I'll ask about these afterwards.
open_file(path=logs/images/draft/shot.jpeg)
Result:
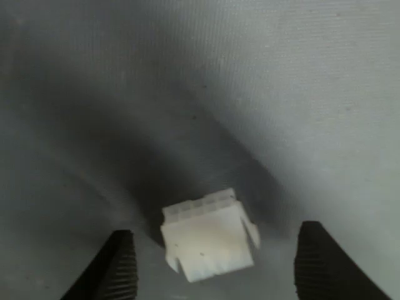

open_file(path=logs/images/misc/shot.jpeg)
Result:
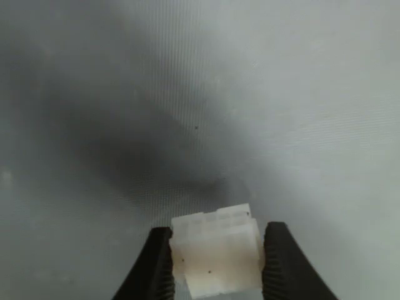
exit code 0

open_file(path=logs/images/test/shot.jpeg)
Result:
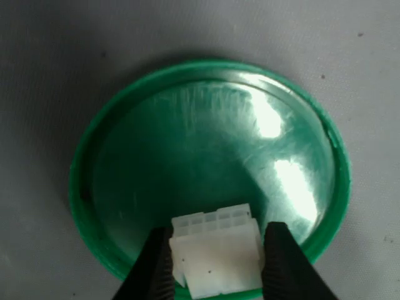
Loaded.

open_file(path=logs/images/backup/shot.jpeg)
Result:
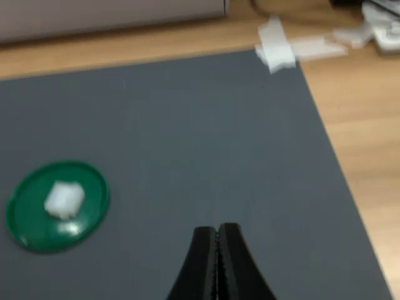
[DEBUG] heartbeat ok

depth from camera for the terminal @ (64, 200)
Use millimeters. 316 millimetres
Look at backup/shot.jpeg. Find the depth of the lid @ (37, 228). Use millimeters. 319 millimetres
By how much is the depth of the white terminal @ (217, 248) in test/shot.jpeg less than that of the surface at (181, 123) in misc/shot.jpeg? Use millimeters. 26 millimetres
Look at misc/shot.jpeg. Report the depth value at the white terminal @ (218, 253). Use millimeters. 115 millimetres
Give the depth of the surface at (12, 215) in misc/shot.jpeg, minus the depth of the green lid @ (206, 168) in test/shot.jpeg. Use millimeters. 31 millimetres
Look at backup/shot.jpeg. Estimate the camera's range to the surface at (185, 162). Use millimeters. 351 millimetres
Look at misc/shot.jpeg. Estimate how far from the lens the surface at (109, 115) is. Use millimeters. 136 millimetres
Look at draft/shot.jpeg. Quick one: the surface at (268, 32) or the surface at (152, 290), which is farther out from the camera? the surface at (152, 290)
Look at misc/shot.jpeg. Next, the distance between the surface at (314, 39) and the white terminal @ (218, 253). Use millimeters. 77 millimetres
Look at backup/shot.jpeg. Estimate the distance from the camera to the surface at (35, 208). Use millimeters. 331 millimetres
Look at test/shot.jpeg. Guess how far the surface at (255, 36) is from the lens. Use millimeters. 105 millimetres
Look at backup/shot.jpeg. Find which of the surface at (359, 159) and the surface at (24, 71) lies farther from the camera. the surface at (24, 71)
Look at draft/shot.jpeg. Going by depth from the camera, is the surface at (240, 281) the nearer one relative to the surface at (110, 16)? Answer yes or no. no
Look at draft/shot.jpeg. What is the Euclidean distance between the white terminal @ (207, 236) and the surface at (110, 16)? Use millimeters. 72 millimetres
